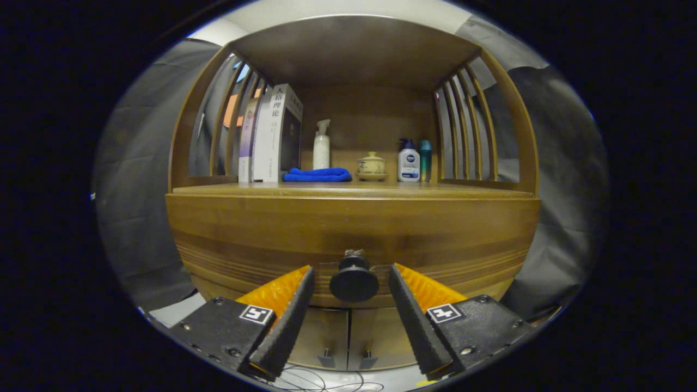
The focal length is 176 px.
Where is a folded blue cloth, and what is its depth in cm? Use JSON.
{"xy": [319, 175], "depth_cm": 35.3}
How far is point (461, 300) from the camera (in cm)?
7.0
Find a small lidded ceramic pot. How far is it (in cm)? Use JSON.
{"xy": [371, 165], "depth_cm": 41.7}
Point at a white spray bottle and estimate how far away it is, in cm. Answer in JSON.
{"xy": [322, 146], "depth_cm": 44.0}
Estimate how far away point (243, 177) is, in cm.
33.2
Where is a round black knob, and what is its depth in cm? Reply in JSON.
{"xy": [354, 281], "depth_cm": 10.8}
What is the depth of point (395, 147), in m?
0.48
